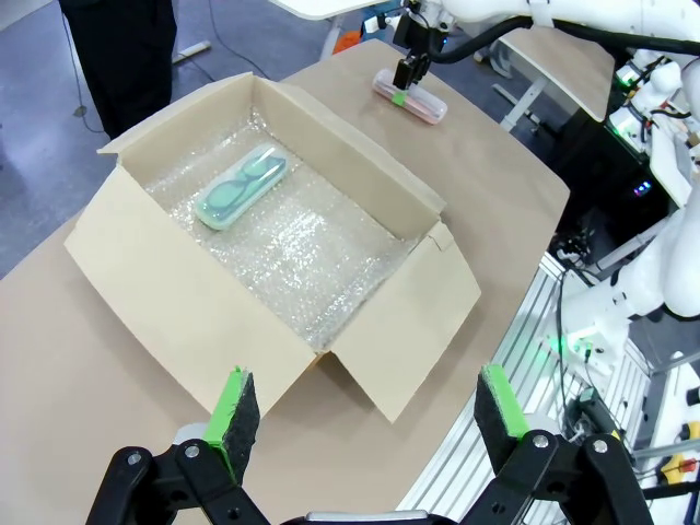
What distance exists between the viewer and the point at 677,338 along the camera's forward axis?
2113 millimetres

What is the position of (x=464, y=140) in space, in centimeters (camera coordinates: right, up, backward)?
(23.8, 26.6, -77.2)

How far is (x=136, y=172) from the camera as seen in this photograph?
477 mm

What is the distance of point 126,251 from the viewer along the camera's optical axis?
414 mm

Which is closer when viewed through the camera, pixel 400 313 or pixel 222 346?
pixel 222 346

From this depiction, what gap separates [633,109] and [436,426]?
5.517 feet

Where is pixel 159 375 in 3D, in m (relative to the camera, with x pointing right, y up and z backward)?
(-0.230, -0.129, -0.430)

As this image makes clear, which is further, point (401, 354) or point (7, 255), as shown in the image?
point (7, 255)

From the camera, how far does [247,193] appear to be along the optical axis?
53.3 cm

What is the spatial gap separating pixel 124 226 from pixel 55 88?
1.97 meters

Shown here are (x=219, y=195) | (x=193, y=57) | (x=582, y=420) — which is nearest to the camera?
(x=219, y=195)

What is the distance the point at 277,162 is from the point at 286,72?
168.5 centimetres

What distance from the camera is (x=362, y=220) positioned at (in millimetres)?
601

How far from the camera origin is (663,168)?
140.2cm

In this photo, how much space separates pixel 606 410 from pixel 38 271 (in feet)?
3.53

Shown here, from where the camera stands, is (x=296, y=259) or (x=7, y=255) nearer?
(x=296, y=259)

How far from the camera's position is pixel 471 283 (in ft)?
1.78

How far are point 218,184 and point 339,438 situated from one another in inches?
14.95

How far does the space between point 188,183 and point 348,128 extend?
0.28m

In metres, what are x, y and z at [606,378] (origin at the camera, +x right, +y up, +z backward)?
(0.617, -0.265, -0.787)

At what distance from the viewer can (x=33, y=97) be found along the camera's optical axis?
148.8 cm

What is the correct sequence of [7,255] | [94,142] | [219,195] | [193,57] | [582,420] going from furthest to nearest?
[193,57] → [94,142] → [7,255] → [582,420] → [219,195]

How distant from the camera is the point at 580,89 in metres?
1.42
